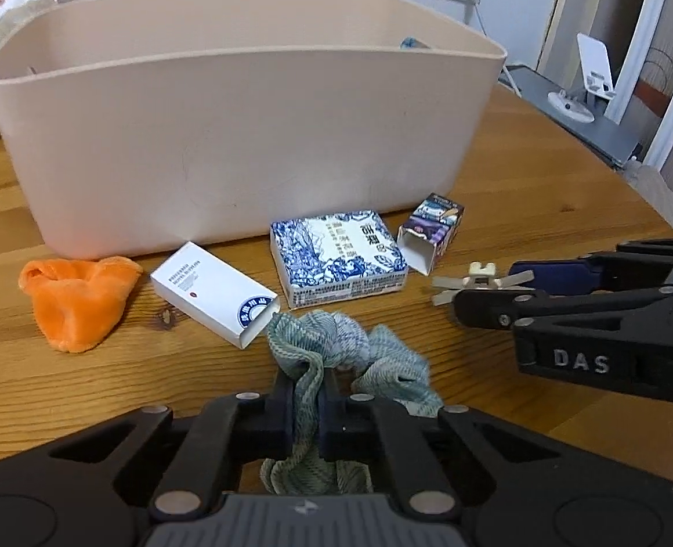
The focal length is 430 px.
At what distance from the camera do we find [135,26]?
279 mm

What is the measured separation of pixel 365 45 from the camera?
361mm

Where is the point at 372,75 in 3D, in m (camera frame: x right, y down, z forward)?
(0.017, -0.091, 0.185)

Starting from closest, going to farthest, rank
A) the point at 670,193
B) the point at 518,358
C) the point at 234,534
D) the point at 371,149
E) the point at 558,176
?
the point at 234,534 → the point at 518,358 → the point at 371,149 → the point at 558,176 → the point at 670,193

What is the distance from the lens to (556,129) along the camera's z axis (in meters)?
0.477

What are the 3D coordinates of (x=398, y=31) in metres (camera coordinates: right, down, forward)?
(0.056, -0.207, 0.329)

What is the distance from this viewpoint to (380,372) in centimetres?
15.0

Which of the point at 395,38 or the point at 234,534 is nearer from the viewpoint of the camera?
the point at 234,534

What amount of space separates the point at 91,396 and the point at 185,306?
64mm

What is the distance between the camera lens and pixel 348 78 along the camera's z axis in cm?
18.2

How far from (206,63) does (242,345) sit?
12.5cm

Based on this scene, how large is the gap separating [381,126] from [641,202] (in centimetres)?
36.5

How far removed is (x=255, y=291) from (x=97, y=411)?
0.095 meters

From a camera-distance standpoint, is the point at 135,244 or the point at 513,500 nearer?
the point at 513,500

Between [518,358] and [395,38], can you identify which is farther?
[395,38]

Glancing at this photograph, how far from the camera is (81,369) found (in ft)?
0.580

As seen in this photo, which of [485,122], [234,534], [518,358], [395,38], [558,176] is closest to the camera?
[234,534]

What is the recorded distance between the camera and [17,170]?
0.531 feet

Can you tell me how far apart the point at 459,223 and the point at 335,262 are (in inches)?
4.00

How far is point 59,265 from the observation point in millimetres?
187

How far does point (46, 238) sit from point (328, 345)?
16.7 cm

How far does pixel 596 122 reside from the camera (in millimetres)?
659

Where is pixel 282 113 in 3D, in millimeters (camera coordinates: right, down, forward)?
(-24, -71, 184)
